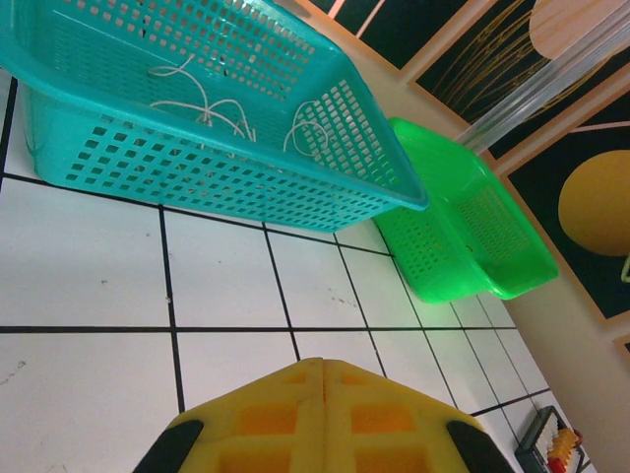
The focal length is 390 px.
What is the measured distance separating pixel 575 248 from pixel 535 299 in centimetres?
10.9

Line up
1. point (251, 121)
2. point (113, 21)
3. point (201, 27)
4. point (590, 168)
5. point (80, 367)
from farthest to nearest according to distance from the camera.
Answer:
1. point (590, 168)
2. point (251, 121)
3. point (201, 27)
4. point (113, 21)
5. point (80, 367)

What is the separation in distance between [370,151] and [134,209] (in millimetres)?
259

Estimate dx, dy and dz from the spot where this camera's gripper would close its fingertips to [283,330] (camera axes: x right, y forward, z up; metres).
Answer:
(-0.026, 0.218, -0.039)

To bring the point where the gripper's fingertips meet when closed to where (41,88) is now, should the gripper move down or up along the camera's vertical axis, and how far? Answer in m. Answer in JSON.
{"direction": "up", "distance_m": 0.097}

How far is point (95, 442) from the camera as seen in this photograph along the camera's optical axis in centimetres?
19.1

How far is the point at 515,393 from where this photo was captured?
51.3 centimetres

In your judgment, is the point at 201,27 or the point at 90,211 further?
the point at 201,27

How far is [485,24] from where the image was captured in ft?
1.975

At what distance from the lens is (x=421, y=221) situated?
44.3cm

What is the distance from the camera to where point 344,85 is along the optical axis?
1.569ft

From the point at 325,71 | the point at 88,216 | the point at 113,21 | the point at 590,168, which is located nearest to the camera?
the point at 88,216

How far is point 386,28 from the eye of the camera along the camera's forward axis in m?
0.562

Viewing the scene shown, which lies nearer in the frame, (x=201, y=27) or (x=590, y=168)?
(x=201, y=27)

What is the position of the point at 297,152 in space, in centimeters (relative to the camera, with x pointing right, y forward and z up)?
(-1.9, 47.7, 10.6)

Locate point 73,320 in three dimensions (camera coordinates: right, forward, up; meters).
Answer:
(-0.134, 0.215, -0.046)

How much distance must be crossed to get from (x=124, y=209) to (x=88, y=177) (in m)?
0.037

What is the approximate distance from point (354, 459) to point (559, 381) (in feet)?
2.446

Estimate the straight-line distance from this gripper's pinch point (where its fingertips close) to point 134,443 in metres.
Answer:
0.161

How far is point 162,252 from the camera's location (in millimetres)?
279

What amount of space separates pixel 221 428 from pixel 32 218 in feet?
0.766

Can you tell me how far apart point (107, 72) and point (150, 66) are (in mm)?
52

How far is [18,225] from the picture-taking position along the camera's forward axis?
22.4cm

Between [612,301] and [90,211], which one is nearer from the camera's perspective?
[90,211]

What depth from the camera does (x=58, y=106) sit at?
0.186 m

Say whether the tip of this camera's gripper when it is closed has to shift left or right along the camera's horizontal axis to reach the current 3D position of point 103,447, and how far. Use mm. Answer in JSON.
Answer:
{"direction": "left", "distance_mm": 106}

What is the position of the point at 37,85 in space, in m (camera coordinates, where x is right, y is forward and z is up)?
(-0.114, 0.160, 0.064)
